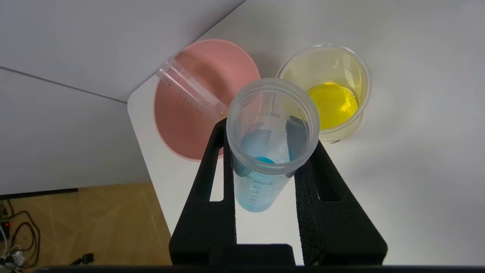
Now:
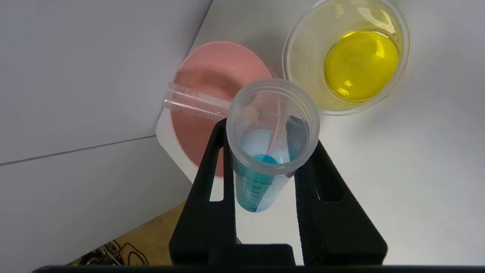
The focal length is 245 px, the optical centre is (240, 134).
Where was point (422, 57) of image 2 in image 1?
[372, 122]
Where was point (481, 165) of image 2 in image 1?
[384, 217]
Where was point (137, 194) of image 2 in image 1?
[76, 153]
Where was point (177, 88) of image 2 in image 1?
[174, 65]
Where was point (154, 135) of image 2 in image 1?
[124, 102]
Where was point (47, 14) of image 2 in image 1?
out of view
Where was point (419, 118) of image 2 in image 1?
[355, 167]
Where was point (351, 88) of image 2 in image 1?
hidden
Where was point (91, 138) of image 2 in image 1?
[65, 75]
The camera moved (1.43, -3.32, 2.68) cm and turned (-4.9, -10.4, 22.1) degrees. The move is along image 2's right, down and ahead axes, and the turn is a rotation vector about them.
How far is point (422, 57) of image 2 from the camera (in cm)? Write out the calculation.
Same point in image 1: (372, 122)
Lens distortion: small
Corrected for the turn = (372, 122) rotated by (4.9, 10.4, -22.1) degrees = (417, 33)
Parallax in y = 33 - 57 = -24 px
Pixels from centre = 33 - 134 = -101 px
Depth = (focal length * move down - pixels from centre * move ahead) / parallax = (245 * (-3.32) - (-101) * 2.68) / (-24) = (-813.4 - (-270.68)) / (-24) = -542.72 / (-24) = 22.6 cm
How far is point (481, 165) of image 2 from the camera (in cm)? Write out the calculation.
Same point in image 1: (384, 217)
Lens distortion: small
Corrected for the turn = (384, 217) rotated by (4.9, 10.4, -22.1) degrees = (468, 129)
Parallax in y = 129 - 165 = -36 px
Pixels from centre = 129 - 134 = -5 px
Depth = (focal length * move down - pixels from centre * move ahead) / parallax = (245 * (-3.32) - (-5) * 2.68) / (-36) = (-813.4 - (-13.4)) / (-36) = -800 / (-36) = 22.2 cm
